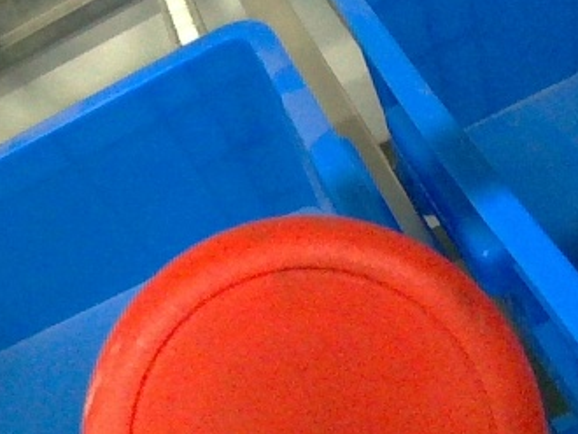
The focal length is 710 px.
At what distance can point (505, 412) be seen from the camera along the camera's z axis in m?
0.06

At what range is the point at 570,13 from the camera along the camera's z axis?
1.539 feet

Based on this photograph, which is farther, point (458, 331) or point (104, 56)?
point (104, 56)

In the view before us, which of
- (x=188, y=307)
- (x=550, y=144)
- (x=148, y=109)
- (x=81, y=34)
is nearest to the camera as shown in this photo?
(x=188, y=307)

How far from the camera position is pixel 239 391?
0.06 metres

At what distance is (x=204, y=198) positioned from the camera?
47.3 centimetres

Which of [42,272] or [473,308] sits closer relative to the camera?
[473,308]

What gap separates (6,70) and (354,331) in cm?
106.5

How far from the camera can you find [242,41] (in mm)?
401

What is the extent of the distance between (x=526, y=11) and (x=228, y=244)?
0.44 meters

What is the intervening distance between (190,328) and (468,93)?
456 mm

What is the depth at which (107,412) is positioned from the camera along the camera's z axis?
6.0 centimetres

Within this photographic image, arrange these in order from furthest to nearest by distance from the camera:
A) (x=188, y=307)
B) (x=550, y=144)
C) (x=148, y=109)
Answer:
(x=550, y=144) → (x=148, y=109) → (x=188, y=307)

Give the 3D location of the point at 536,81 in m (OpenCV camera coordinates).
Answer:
(0.169, -0.094, 0.502)

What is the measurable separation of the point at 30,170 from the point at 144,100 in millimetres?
84

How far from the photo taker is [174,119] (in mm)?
429

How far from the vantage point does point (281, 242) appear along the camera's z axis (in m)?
0.06

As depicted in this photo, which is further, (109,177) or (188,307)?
(109,177)

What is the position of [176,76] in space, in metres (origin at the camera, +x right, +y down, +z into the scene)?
(-0.066, -0.083, 0.412)

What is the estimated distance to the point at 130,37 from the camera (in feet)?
3.43

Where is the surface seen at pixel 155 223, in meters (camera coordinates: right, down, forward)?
(-0.092, 0.004, 0.477)

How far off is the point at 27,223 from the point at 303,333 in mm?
425
